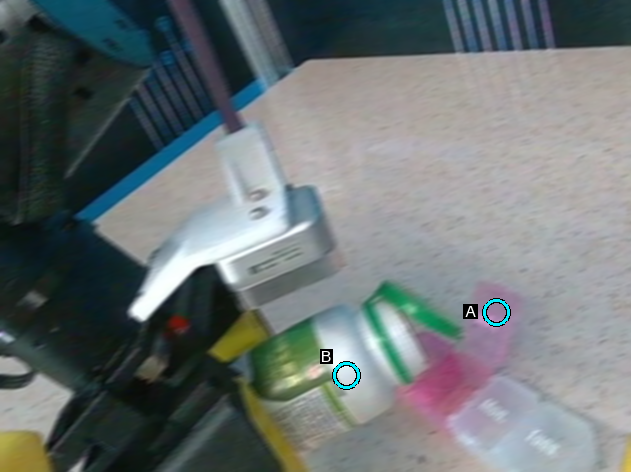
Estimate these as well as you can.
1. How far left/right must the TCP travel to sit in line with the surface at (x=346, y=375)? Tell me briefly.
0.7 cm to the right or so.
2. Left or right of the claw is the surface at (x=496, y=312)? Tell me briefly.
Going by the photo, right.
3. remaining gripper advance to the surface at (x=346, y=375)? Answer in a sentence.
It's 13.4 cm.
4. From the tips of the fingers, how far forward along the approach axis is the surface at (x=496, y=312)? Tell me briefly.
About 20.8 cm, forward only.
